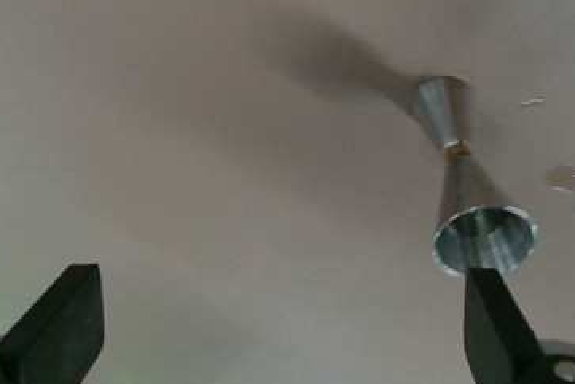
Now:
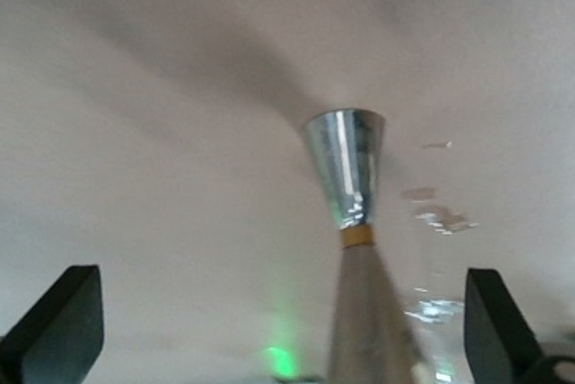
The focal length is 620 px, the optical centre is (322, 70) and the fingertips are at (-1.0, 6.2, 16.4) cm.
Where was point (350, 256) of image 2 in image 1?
[451, 170]
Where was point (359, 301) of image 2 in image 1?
[451, 195]
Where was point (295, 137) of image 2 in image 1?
[412, 120]
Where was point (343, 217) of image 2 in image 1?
[446, 150]
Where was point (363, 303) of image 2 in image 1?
[453, 195]
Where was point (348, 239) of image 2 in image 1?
[449, 162]
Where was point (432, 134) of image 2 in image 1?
[522, 90]
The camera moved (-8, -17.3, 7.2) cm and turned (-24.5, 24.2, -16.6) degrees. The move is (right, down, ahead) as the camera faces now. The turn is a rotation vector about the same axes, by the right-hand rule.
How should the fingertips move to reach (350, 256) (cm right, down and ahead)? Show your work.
In image 1: (451, 170)
Lens distortion: small
Without the rotation = (451, 170) rotated by (24.5, -24.2, 16.6) degrees = (190, -106)
Disparity in y = -106 - 256 = -362 px
Pixels from centre = -106 - 70 = -176 px
Depth = (focal length * move down - pixels from centre * move ahead) / disparity = (620 * (-17.3) - (-176) * 7.2) / (-362) = (-10726 - (-1267.2)) / (-362) = -9458.8 / (-362) = 26.1 cm
Right of the camera = (x - centre x) * depth / focal length = (350 - 322) * 26.1 / 620 = 1.2 cm
Down from the camera = (y - centre y) * depth / focal length = (256 - 70) * 26.1 / 620 = 7.8 cm
From the fingertips = (right, down, depth) - fingertips = (1.2, 7.8, 26.1) - (-1.0, 6.2, 16.4) = (2.2, 1.6, 9.7) cm
Between the fingers? no
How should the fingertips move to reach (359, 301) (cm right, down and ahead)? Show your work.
In image 1: (451, 195)
Lens distortion: small
Without the rotation = (451, 195) rotated by (24.5, -24.2, 16.6) degrees = (183, -82)
Disparity in y = -82 - 301 = -383 px
Pixels from centre = -82 - 70 = -152 px
Depth = (focal length * move down - pixels from centre * move ahead) / disparity = (620 * (-17.3) - (-152) * 7.2) / (-383) = (-10726 - (-1094.4)) / (-383) = -9631.6 / (-383) = 25.1 cm
Right of the camera = (x - centre x) * depth / focal length = (359 - 322) * 25.1 / 620 = 1.5 cm
Down from the camera = (y - centre y) * depth / focal length = (301 - 70) * 25.1 / 620 = 9.4 cm
From the fingertips = (right, down, depth) - fingertips = (1.5, 9.4, 25.1) - (-1.0, 6.2, 16.4) = (2.5, 3.2, 8.7) cm
Between the fingers? no
